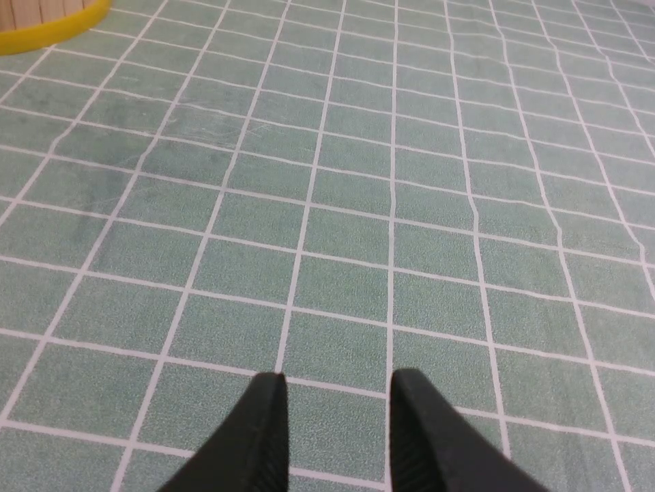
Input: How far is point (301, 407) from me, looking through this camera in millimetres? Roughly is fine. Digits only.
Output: 255
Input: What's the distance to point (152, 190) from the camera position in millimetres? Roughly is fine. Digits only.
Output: 342
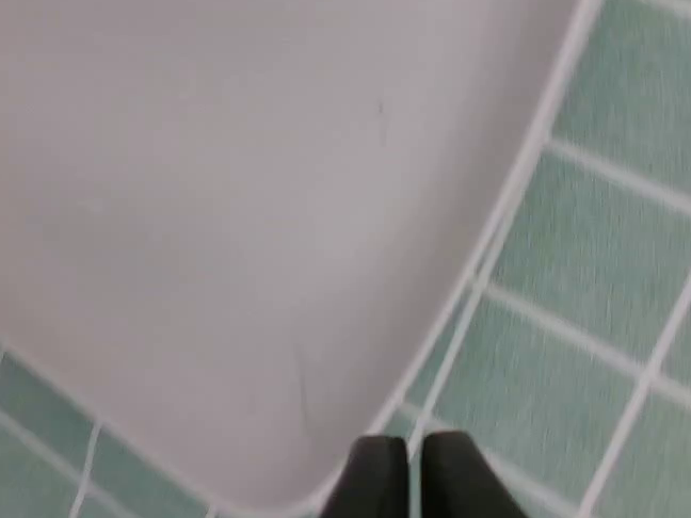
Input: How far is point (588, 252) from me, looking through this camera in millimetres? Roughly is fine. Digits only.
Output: 252
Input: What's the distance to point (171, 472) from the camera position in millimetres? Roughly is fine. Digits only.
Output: 307
